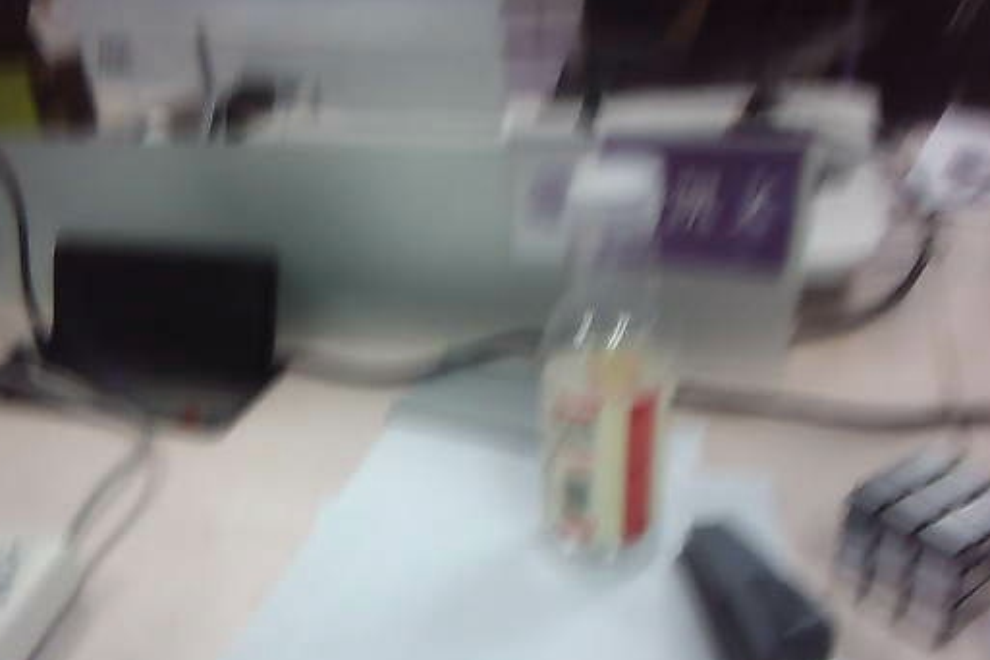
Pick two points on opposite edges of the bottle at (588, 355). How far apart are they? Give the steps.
True size ≈ 5.7 cm
Opposite edges: (543, 355), (664, 355)
Apparent size = 664 - 543 = 121 px
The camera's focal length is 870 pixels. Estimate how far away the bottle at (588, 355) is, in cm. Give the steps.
Depth = focal length * true size / apparent size = 870 * 5.7 / 121 = 41.0 cm
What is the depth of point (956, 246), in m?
0.776
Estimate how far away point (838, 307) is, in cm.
69.6
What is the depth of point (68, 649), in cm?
46.5
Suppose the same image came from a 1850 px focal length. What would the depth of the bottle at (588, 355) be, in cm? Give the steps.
Depth = focal length * true size / apparent size = 1850 * 5.7 / 121 = 87.1 cm
